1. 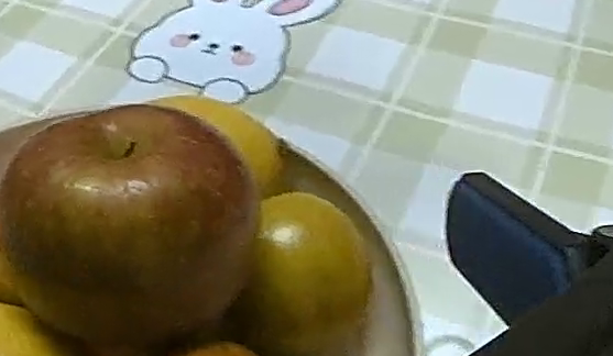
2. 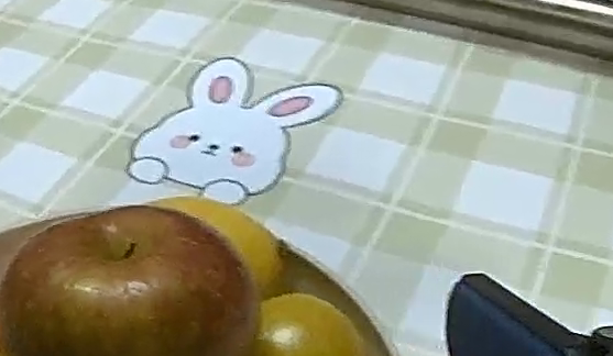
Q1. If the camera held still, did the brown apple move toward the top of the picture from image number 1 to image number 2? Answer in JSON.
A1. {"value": "no"}

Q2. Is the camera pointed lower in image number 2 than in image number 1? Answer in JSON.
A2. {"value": "no"}

